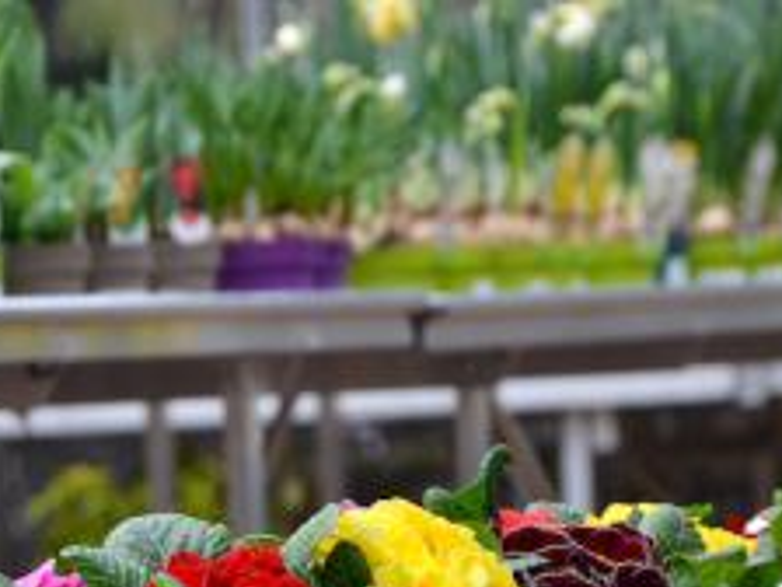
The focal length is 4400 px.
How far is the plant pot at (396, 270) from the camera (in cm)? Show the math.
Opposite edges: (351, 264), (443, 267)
Physical size ≈ 11.8 cm
Apparent size = √((443 - 351)² + (267 - 264)²) = 92 px
Distance = focal length × physical size / apparent size = 4400 × 11.8 / 92 = 564.3 cm
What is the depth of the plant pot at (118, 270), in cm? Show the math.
Opposite edges: (92, 266), (154, 266)
Physical size ≈ 7.2 cm
Apparent size = 154 - 92 = 62 px
Distance = focal length × physical size / apparent size = 4400 × 7.2 / 62 = 511.0 cm
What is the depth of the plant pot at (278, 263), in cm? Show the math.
Opposite edges: (216, 278), (340, 274)
Physical size ≈ 14.8 cm
Apparent size = √((340 - 216)² + (278 - 274)²) = 124 px
Distance = focal length × physical size / apparent size = 4400 × 14.8 / 124 = 525.2 cm
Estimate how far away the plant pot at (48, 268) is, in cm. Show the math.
Opposite edges: (3, 268), (92, 267)
Physical size ≈ 10.0 cm
Apparent size = √((92 - 3)² + (268 - 267)²) = 89 px
Distance = focal length × physical size / apparent size = 4400 × 10.0 / 89 = 494.4 cm
